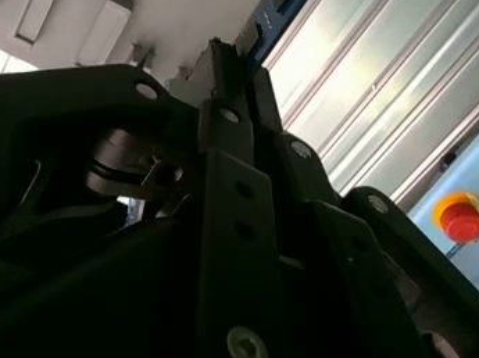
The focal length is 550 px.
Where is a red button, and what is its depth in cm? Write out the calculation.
Location: (461, 218)
Opposite edges: (447, 207), (478, 237)
Size in pixels = √((478 - 447)² + (237 - 207)²) = 43 px
Actual size ≈ 3.0 cm
Distance from the camera = focal length · actual size / size in pixels = 550 · 3.0 / 43 = 38.4 cm
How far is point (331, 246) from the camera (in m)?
0.093
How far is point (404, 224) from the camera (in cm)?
12.2
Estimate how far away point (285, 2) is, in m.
0.151
